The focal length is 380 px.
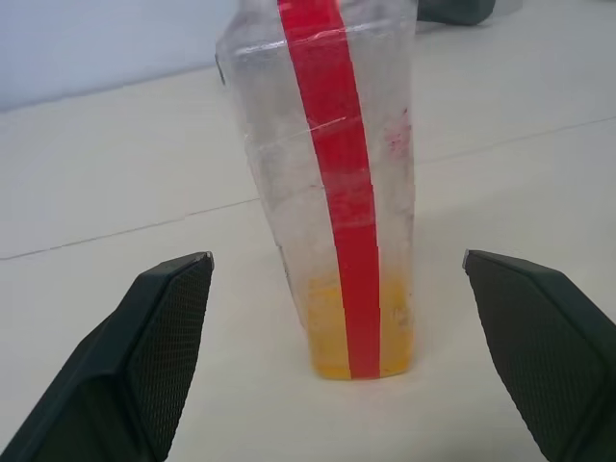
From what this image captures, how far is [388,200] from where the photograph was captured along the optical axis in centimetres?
11.3

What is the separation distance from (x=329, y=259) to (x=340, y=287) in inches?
0.48

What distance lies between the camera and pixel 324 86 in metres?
0.090

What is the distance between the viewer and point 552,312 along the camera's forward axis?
6.8cm

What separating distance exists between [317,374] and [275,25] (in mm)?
129

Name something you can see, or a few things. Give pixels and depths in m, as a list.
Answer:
- drink (356, 332): 0.140 m

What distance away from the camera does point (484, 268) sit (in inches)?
3.68

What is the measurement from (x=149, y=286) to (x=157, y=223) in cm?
20.6

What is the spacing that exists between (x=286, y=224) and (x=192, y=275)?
39mm

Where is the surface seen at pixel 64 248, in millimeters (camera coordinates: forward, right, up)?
(261, -170, -10)

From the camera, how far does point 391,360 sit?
5.83 inches

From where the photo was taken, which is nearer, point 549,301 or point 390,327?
point 549,301

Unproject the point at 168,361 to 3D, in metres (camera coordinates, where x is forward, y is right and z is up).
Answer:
(0.071, -0.026, -0.024)

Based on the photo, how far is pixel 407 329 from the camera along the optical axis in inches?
5.62

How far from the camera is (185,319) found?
0.264 ft

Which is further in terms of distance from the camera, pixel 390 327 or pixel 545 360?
pixel 390 327

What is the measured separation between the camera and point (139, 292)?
0.072 m

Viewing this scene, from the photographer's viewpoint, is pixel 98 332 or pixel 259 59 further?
pixel 259 59
